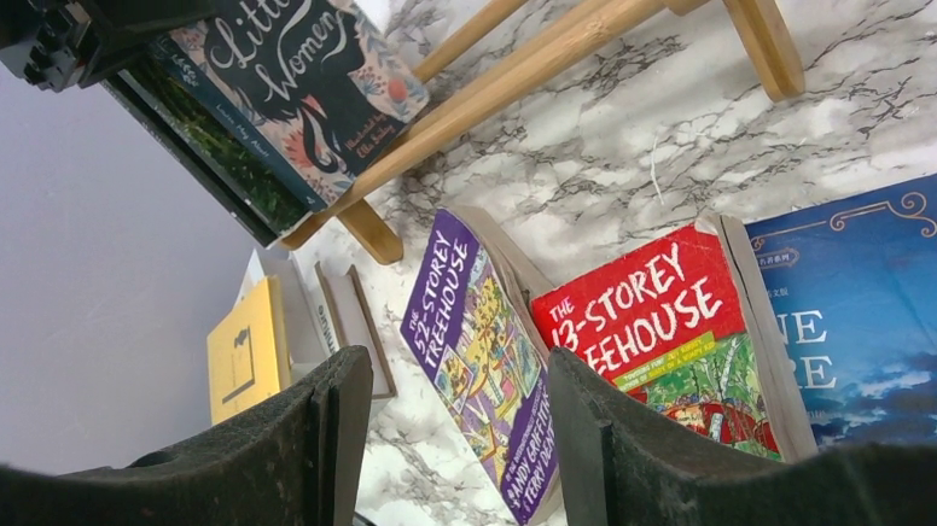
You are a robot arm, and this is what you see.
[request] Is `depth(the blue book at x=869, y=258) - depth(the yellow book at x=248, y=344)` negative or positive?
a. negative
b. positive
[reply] a
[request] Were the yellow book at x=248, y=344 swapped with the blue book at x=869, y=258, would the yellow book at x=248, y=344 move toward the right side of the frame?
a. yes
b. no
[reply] a
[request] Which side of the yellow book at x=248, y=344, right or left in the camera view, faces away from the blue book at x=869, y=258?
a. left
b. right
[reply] a
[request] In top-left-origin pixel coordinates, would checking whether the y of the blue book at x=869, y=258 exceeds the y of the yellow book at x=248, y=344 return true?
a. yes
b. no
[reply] b
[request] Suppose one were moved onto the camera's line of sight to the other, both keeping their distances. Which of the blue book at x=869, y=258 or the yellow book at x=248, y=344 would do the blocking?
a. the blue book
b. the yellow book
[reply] a
